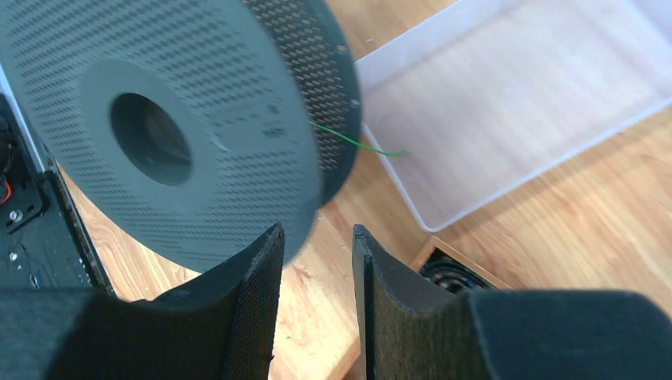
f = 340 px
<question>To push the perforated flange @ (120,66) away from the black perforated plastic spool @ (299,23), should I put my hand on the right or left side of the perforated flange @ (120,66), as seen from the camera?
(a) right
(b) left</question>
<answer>(a) right</answer>
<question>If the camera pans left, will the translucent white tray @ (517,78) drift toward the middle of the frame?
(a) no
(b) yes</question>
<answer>(a) no</answer>
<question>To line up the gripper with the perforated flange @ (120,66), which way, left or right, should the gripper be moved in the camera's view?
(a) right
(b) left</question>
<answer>(b) left</answer>
